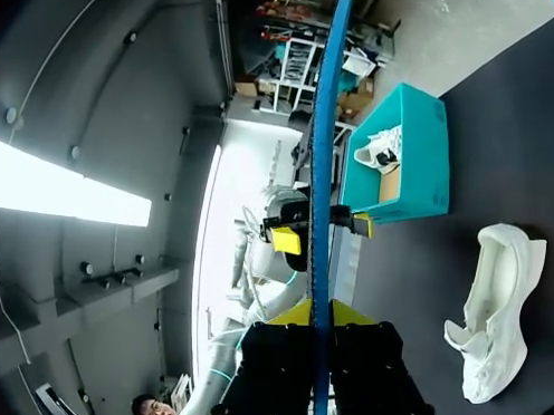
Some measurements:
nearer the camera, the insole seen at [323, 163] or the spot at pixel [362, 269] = the insole seen at [323, 163]
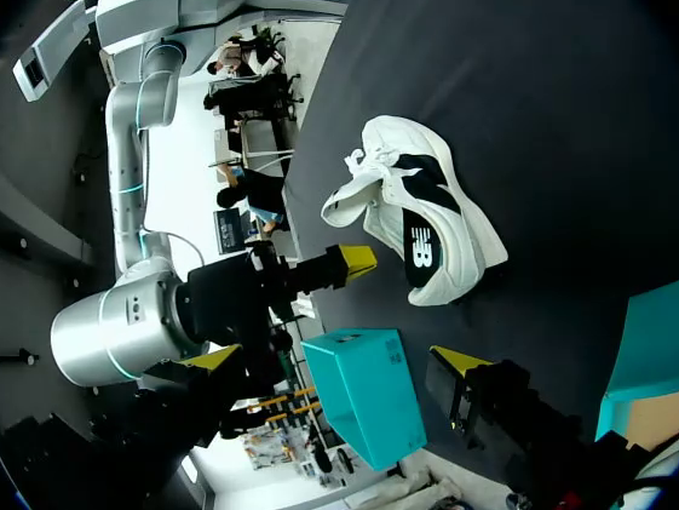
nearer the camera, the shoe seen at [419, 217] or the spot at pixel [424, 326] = the shoe seen at [419, 217]
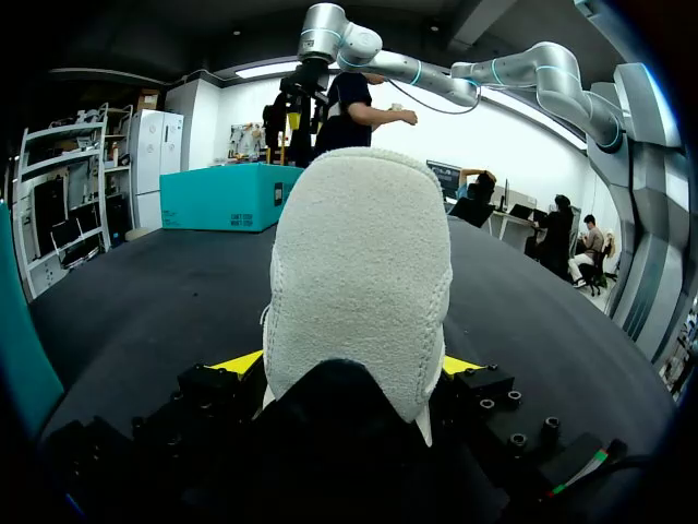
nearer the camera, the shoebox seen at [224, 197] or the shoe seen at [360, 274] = the shoe
